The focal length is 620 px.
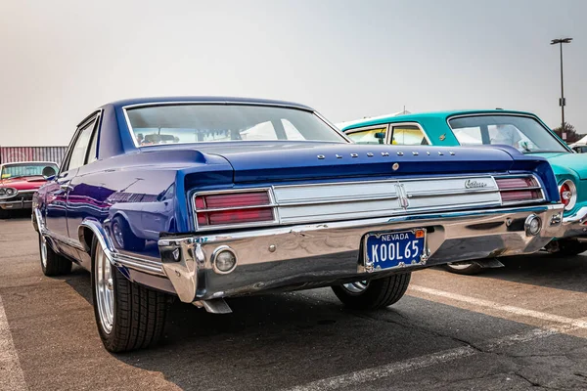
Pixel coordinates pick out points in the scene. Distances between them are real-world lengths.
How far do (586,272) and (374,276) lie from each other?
12.1 ft

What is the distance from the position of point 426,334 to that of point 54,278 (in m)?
4.02

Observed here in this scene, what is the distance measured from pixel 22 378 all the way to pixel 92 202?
1072 mm

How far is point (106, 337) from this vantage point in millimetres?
3555

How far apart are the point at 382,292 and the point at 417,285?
4.02 ft

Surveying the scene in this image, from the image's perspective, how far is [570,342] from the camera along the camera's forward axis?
11.6ft

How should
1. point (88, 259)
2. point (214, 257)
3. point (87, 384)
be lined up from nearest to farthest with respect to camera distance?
point (214, 257) < point (87, 384) < point (88, 259)

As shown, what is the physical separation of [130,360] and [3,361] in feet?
2.39

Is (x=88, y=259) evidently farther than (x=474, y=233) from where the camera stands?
Yes

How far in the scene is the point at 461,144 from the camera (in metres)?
6.39

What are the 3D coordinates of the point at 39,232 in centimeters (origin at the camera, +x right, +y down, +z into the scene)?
(-248, 36, 601)

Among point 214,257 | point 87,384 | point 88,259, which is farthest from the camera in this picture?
point 88,259

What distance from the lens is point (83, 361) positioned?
3.41m

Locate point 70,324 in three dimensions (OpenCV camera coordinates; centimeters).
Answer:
(-154, 89, 426)

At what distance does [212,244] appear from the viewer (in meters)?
2.57

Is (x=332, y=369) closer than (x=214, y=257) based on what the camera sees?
No

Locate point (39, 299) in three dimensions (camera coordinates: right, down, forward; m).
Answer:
(-2.12, 0.87, 5.13)

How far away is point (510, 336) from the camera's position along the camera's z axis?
370cm

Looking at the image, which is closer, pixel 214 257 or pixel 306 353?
pixel 214 257

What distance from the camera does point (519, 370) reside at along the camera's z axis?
3041 mm

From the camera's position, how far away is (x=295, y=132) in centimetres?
434

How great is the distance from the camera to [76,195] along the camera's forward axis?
13.6ft

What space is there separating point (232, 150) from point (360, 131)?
185 inches
